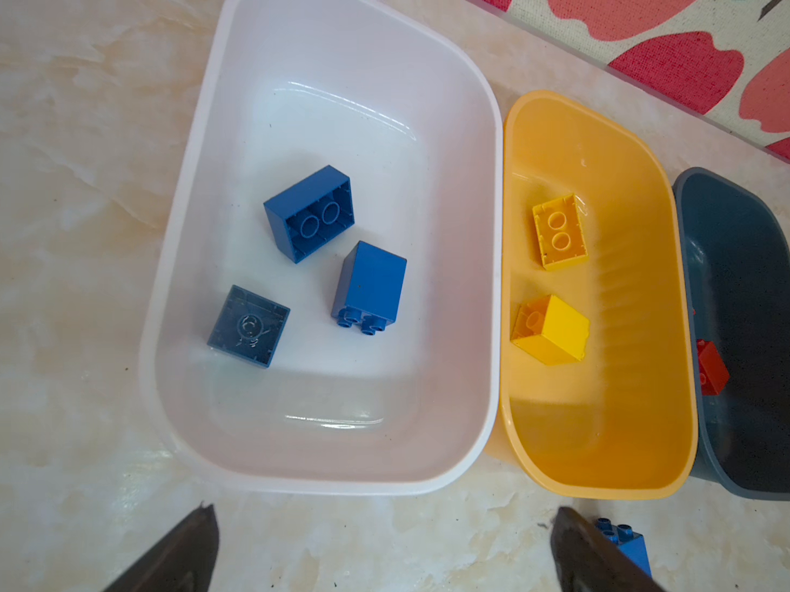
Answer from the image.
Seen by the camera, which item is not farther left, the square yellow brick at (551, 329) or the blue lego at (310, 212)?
The square yellow brick.
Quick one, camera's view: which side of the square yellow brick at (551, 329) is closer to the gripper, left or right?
Left.
